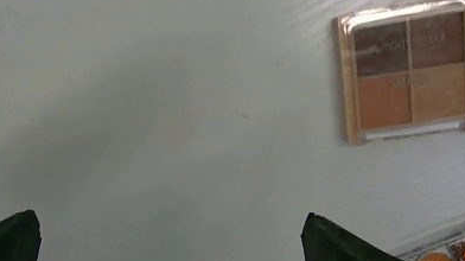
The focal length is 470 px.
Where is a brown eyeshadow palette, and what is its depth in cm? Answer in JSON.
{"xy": [412, 57], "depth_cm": 23.3}
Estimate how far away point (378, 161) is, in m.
0.253
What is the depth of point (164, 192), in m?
0.274
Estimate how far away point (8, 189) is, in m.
0.288
